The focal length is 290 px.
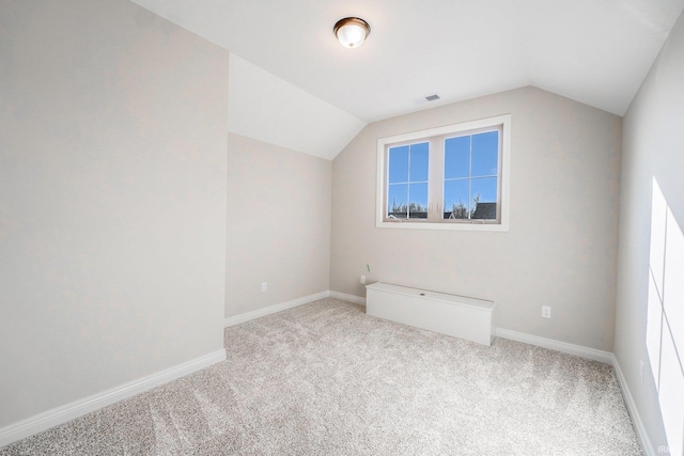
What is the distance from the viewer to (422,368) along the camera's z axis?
2367 mm

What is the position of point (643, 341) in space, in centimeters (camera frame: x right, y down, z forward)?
(171, 64, 166)

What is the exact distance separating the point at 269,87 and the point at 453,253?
267 centimetres

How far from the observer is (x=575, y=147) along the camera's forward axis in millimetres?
2650

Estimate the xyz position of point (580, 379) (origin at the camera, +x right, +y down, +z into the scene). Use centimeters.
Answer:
(182, 115, 222)

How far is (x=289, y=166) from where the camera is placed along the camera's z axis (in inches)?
153

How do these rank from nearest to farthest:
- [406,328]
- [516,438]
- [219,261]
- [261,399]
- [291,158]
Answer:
[516,438], [261,399], [219,261], [406,328], [291,158]

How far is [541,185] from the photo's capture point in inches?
111

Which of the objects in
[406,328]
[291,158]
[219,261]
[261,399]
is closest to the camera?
[261,399]

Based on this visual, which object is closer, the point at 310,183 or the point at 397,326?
the point at 397,326

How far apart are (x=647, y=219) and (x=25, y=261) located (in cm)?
348

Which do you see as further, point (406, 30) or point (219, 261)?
point (219, 261)

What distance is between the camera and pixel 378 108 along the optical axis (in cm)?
357

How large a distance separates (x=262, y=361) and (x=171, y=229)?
1286 millimetres

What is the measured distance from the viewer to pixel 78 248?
1730 millimetres

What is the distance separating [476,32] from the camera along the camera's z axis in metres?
2.05

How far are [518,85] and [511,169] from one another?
813 millimetres

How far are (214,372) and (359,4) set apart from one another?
9.16 feet

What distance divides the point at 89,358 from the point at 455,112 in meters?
3.88

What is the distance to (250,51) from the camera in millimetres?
2408

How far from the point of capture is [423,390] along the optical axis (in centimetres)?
206

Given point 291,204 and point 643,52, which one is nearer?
point 643,52

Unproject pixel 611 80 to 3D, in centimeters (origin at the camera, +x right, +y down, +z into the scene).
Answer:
(189, -103, 204)
